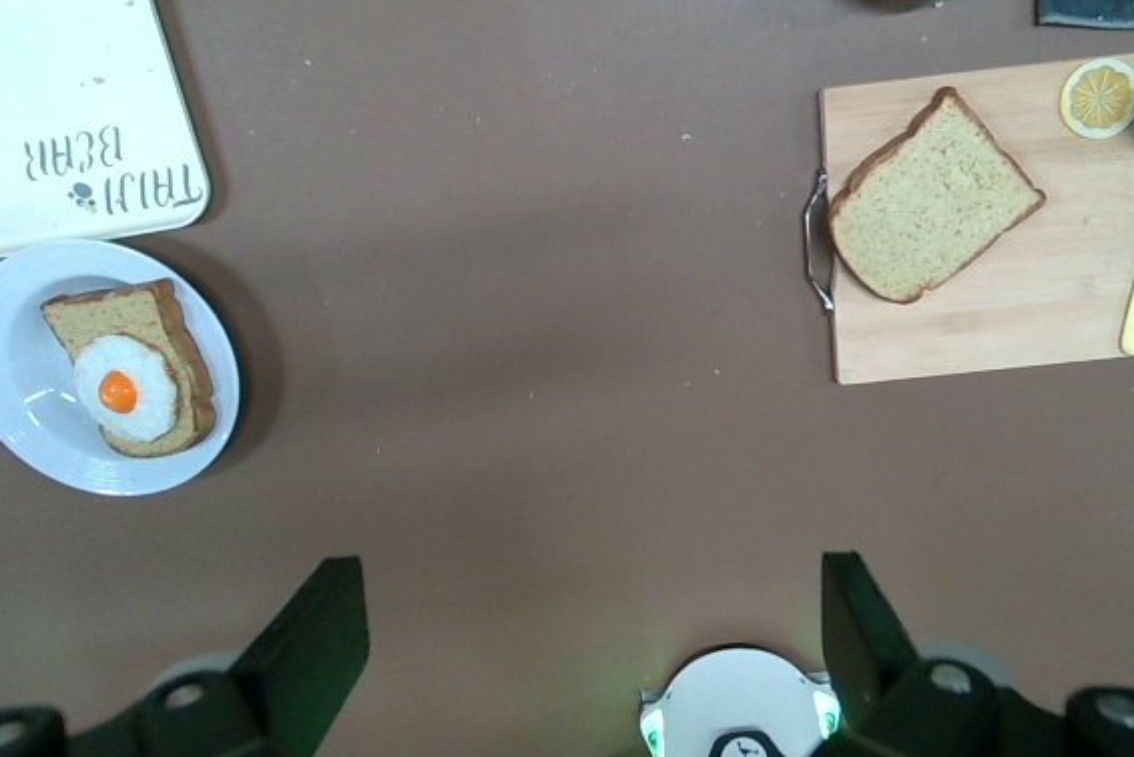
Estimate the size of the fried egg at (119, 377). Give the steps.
Physical span: about 8.9 cm
Edges: (87, 345), (170, 428)
Span in the image = sqrt((170 - 87)^2 + (428 - 345)^2) = 117 px
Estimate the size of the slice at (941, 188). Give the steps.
Physical span: about 14.0 cm
Edges: (849, 266), (997, 142)
Span in the image = sqrt((997 - 849)^2 + (266 - 142)^2) = 193 px
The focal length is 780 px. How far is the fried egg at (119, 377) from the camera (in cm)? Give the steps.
Depth = focal length * physical span / span in the image = 780 * 8.9 / 117 = 59.3 cm
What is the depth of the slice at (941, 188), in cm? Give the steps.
Depth = focal length * physical span / span in the image = 780 * 14.0 / 193 = 56.6 cm
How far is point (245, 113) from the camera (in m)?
0.60
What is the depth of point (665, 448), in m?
0.67
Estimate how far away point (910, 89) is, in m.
0.58
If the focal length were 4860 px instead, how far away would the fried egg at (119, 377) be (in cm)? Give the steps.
Depth = focal length * physical span / span in the image = 4860 * 8.9 / 117 = 369.7 cm
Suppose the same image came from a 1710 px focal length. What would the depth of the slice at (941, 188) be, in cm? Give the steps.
Depth = focal length * physical span / span in the image = 1710 * 14.0 / 193 = 124.0 cm
